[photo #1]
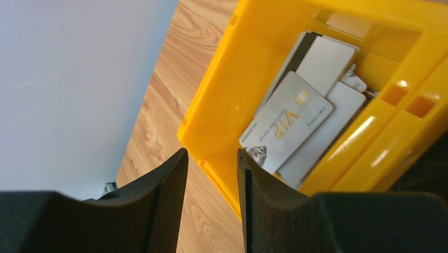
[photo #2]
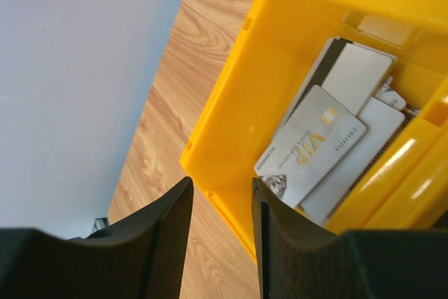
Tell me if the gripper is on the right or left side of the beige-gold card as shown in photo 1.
left
